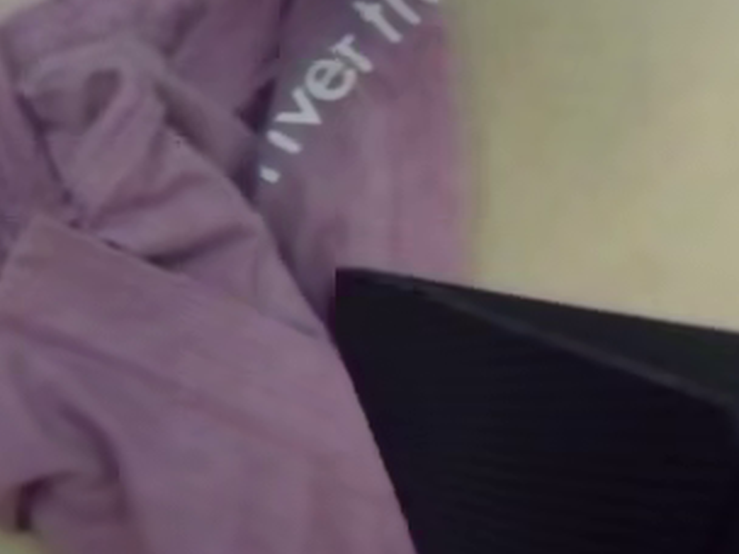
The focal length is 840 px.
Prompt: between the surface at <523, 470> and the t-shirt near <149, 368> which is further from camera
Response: The t-shirt near <149, 368>.

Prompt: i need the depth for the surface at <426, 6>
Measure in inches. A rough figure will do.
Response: About 9 in.

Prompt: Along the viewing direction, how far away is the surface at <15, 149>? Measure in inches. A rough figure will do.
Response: About 8 in.

